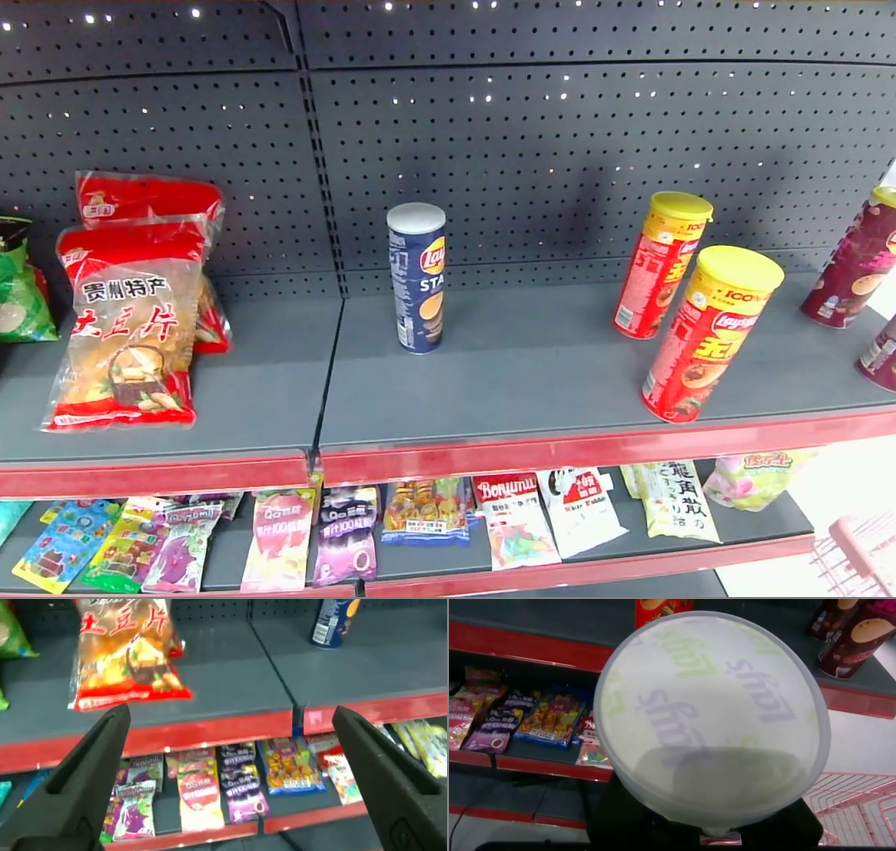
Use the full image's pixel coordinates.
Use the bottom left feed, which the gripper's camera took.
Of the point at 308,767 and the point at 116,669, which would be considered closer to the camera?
the point at 116,669

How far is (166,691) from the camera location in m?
0.404

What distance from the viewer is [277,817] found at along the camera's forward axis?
0.697 m

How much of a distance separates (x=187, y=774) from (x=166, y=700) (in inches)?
14.27

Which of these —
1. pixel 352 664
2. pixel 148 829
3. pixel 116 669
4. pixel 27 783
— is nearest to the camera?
pixel 116 669

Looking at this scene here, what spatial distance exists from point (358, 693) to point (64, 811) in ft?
1.455

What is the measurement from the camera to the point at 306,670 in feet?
1.529

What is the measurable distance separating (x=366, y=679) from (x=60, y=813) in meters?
0.485

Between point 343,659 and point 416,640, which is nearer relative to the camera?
point 343,659

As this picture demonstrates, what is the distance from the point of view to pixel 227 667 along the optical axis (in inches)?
18.49

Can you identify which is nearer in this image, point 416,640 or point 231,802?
point 416,640

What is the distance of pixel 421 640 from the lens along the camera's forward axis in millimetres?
553

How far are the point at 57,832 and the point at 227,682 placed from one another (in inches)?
15.30

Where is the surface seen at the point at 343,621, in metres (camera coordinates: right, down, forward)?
(0.213, -0.183, 0.477)

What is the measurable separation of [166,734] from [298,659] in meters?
0.278

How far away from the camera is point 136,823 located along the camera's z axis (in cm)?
65.5

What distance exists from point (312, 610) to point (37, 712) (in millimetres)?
576

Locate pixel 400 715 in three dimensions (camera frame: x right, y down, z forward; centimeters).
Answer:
(28.4, -1.5, 43.5)

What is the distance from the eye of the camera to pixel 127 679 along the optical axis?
0.384 m

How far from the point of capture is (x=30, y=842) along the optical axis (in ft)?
0.207

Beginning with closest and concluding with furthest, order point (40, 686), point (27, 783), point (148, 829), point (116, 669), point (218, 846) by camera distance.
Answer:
point (116, 669) < point (40, 686) < point (148, 829) < point (27, 783) < point (218, 846)

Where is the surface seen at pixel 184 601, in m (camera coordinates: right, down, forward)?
(-0.078, -0.252, 0.541)

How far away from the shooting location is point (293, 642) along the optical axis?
1.749 feet
